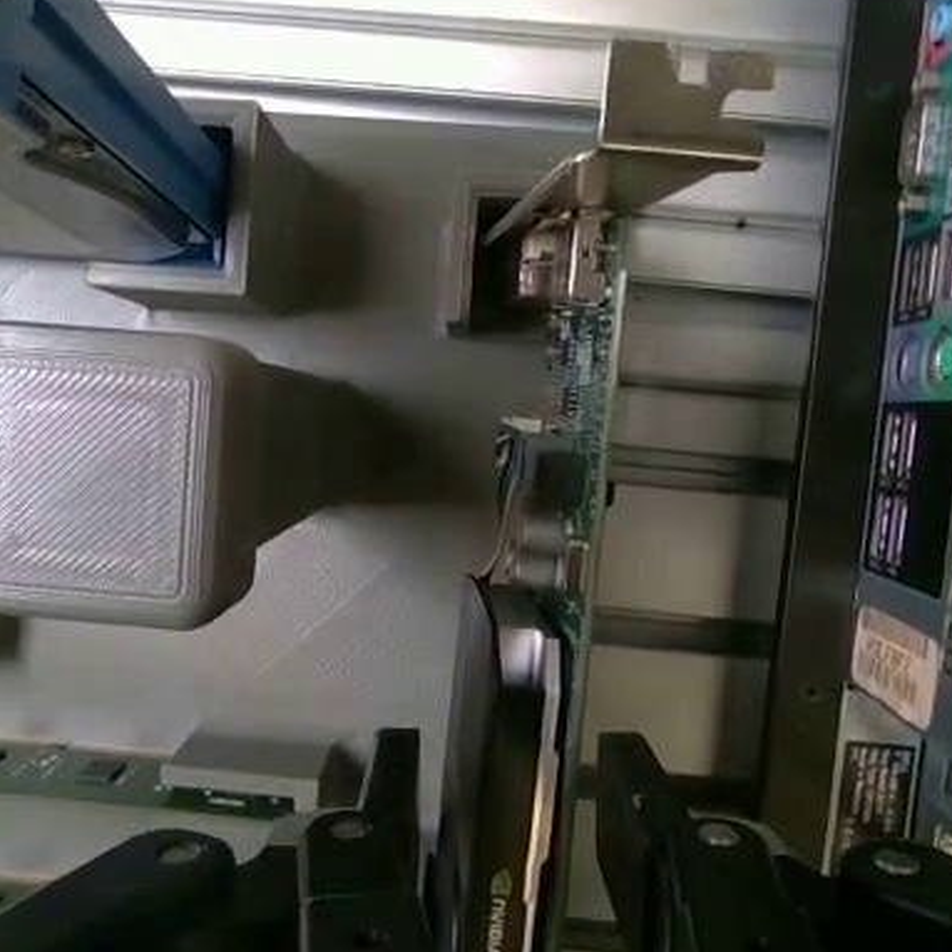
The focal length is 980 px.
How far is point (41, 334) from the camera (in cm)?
9.4
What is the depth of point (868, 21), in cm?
20.8
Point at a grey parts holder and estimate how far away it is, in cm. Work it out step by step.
Location: (115, 461)
Endpoints: (129, 622), (154, 335)
Apparent size = √((154 − 129)² + (622 − 335)²) = 288 px
Actual size ≈ 2.8 cm
Distance from the camera = focal length × actual size / apparent size = 980 × 2.8 / 288 = 9.5 cm
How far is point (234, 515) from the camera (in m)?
0.100
